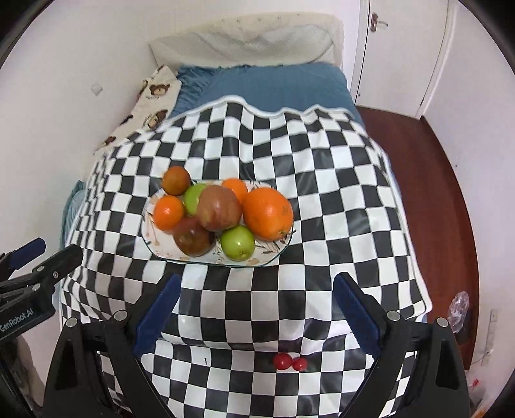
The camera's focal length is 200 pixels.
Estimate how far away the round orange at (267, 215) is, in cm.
30.6
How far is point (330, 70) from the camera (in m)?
1.192
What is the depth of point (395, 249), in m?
0.267
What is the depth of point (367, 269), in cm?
25.9
